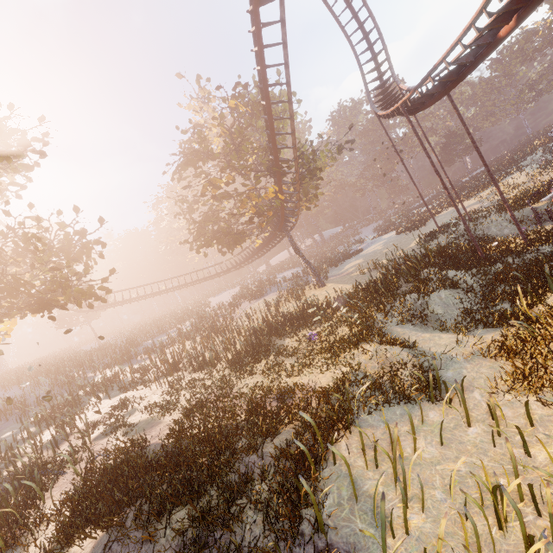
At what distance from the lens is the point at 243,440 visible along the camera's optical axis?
829 centimetres

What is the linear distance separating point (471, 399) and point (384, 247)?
82.5 ft

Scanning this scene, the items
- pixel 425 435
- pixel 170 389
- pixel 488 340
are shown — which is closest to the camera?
pixel 425 435

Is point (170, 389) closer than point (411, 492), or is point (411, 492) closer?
point (411, 492)

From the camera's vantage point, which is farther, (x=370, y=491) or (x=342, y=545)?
(x=370, y=491)

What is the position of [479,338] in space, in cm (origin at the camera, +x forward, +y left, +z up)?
(1003, -735, -224)

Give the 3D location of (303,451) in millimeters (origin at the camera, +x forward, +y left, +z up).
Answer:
(6492, -639, -4108)

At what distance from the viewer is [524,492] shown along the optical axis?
4918 millimetres

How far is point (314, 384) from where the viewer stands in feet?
32.2

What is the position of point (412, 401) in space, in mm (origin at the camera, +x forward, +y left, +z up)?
(7953, -3914, -3591)

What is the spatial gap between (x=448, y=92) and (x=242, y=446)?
1675cm

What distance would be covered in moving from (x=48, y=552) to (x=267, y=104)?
20377mm

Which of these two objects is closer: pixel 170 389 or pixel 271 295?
pixel 170 389

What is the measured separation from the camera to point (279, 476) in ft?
19.2

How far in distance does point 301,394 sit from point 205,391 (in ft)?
17.5

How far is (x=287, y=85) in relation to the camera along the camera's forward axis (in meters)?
16.3

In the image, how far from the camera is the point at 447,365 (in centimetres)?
894

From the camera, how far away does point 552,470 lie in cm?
512

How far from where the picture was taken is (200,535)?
17.1 ft

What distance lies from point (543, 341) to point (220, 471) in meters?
9.67

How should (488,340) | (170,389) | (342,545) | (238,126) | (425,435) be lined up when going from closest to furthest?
(342,545) < (425,435) < (488,340) < (170,389) < (238,126)

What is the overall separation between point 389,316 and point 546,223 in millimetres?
12602

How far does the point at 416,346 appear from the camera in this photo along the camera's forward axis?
32.3 ft
